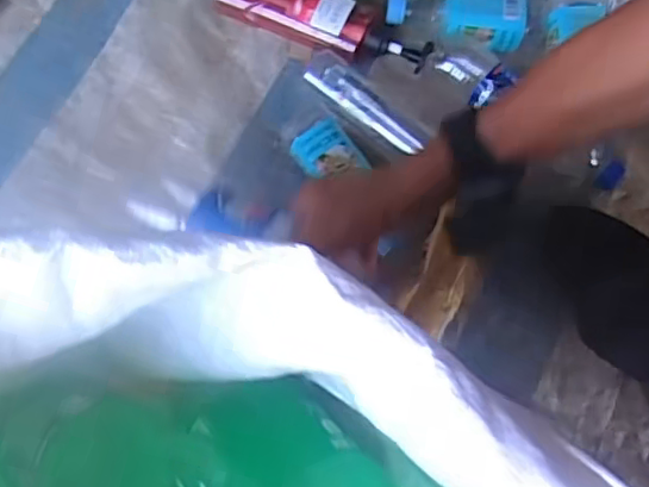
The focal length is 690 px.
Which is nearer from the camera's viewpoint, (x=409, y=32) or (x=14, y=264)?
(x=14, y=264)

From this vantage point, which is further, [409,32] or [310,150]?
[409,32]

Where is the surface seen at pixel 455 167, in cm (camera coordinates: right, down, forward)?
(8.4, -5.0, 44.7)

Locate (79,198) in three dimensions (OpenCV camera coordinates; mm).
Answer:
(-266, -50, 741)

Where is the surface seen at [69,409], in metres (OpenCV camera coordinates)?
(-0.145, 0.093, 0.399)

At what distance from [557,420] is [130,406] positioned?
1.444 ft

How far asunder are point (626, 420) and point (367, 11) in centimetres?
49.8

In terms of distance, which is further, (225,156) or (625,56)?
(225,156)

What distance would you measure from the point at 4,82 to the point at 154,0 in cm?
20.0

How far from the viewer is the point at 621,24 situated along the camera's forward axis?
0.385 meters

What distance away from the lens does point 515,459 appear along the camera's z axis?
228 mm

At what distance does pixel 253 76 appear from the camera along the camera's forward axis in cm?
78.8

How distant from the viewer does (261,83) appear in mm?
784

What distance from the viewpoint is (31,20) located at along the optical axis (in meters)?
0.819

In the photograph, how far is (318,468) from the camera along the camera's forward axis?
0.402m

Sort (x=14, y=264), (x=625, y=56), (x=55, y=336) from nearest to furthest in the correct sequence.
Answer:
(x=14, y=264)
(x=55, y=336)
(x=625, y=56)

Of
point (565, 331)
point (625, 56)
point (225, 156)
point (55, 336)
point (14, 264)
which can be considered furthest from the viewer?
point (225, 156)

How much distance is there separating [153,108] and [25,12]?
0.773ft

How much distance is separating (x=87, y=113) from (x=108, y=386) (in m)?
0.456

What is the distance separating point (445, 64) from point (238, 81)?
0.235 m

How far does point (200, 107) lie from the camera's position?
767 millimetres

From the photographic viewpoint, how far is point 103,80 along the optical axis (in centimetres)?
78.3

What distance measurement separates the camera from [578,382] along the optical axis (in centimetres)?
68.5
